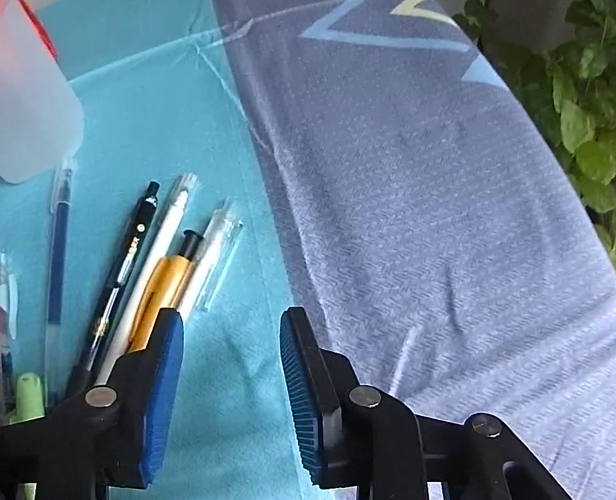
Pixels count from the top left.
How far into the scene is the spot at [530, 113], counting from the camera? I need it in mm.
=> 436 mm
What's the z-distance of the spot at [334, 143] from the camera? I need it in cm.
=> 19.5 cm
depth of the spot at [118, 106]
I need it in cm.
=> 22.0 cm
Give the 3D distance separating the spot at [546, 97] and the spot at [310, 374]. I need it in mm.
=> 443 mm
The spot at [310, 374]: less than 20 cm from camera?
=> Yes
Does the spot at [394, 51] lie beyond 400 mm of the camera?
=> No
